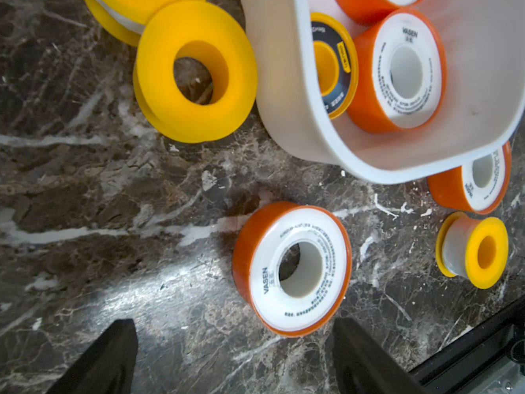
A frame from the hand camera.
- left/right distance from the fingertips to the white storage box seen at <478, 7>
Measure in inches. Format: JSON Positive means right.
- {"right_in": 6.1}
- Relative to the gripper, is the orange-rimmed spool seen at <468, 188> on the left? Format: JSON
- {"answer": false}
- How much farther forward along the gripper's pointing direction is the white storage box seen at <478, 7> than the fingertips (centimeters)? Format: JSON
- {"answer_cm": 13.3}
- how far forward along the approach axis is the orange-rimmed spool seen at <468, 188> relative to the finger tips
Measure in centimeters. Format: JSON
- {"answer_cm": 12.4}
